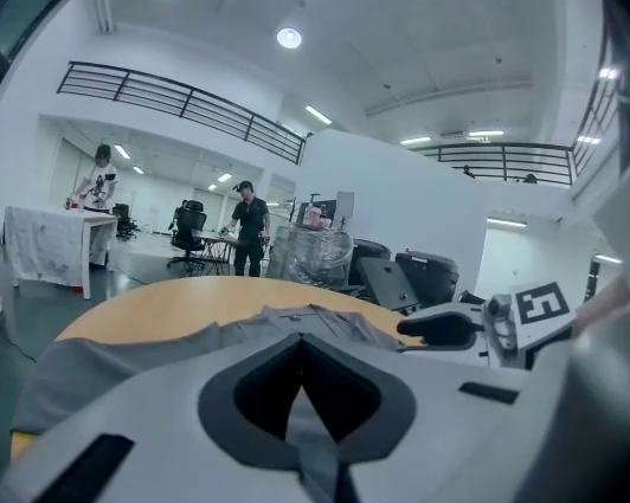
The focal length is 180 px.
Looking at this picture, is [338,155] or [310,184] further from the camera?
[310,184]

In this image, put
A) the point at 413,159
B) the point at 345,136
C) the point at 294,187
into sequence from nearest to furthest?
1. the point at 413,159
2. the point at 345,136
3. the point at 294,187

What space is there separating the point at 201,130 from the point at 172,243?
7.796 ft

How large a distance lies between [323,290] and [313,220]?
81.6 cm

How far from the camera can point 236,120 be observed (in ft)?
10.706

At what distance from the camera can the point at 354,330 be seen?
462mm

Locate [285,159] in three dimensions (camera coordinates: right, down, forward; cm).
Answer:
(-70.2, -233.6, 413.6)

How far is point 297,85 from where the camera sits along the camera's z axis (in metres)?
3.902

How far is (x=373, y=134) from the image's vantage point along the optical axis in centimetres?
622.1

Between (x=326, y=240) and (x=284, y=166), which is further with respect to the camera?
(x=284, y=166)

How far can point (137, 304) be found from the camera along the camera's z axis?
287 millimetres

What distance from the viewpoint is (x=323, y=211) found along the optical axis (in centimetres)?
309.3

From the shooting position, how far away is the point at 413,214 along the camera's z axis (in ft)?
7.512

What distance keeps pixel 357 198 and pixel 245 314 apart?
9.572ft

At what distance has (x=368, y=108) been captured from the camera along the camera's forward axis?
5.365 metres

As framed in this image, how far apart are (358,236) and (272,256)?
1668 millimetres

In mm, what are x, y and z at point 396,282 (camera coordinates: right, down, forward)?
(509, 194, 1080)

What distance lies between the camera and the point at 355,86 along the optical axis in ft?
14.616

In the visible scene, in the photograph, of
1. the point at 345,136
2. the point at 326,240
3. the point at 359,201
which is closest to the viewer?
the point at 326,240

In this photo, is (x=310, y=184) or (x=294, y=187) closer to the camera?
(x=310, y=184)

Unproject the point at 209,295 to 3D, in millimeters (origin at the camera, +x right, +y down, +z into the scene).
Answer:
(-311, 134, 470)

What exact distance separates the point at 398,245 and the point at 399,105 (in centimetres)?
549.4

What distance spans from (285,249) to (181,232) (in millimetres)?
2437
